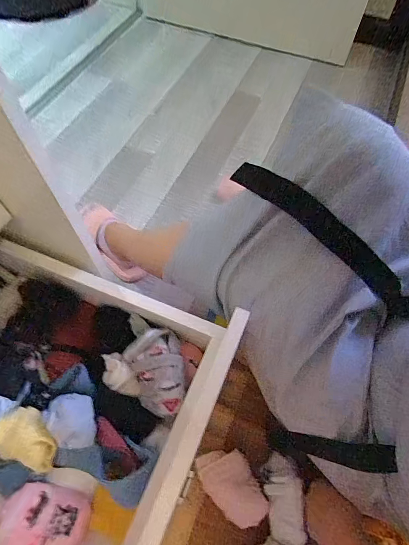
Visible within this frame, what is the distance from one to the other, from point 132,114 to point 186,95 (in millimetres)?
204

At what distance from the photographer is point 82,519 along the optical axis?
0.36 m

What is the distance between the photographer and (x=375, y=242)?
0.35m

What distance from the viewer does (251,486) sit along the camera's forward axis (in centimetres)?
40.7

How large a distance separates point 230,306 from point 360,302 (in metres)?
0.16

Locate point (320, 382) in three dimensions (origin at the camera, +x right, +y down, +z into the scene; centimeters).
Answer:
(13.4, 12.8, 34.2)

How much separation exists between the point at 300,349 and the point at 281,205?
17.0 cm

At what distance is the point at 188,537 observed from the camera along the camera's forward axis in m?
0.40

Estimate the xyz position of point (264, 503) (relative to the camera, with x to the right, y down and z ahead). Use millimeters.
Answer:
(82, 317, 397)

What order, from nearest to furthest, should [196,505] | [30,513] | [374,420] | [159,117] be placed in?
[374,420], [30,513], [196,505], [159,117]

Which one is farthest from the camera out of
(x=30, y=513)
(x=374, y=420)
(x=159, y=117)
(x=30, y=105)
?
(x=159, y=117)

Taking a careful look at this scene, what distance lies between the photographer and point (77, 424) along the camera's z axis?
1.249ft

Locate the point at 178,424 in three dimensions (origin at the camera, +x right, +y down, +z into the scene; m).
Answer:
(-0.029, 0.174, 0.341)

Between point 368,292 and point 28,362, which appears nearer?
point 368,292

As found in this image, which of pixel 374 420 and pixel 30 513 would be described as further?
pixel 30 513

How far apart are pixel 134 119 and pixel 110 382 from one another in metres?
1.00

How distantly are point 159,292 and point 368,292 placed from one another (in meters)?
0.49

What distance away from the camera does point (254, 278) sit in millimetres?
389

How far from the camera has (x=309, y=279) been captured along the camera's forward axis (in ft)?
1.19

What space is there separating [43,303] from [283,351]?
1.208 ft

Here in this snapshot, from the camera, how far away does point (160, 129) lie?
124.2 centimetres

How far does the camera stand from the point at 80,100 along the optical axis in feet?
3.74
